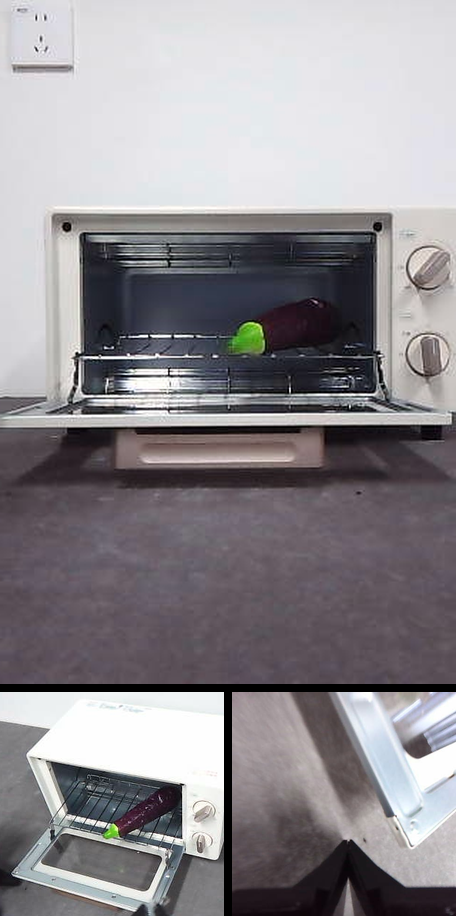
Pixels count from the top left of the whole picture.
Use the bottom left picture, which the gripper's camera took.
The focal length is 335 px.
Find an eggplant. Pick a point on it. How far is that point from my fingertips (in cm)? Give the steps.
Where the fingertips would meet: pixel (151, 911), depth ≈ 13.4 cm
Eggplant: pixel (144, 810), depth ≈ 61.3 cm
Forward = object depth - fingertip depth = 61.3 - 13.4 = 47.9 cm
Right of the fingertips ≈ -1.3 cm
Down from the fingertips ≈ -9.3 cm
Total distance = sqrt(forward^2 + right^2 + down^2) = sqrt(47.9^2 + (-1.3)^2 + (-9.3)^2) = 48.8 cm
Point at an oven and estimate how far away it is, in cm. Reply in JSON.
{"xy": [145, 740], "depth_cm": 60.3}
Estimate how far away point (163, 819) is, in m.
0.714
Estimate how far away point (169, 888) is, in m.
0.638
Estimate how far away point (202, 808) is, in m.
0.547
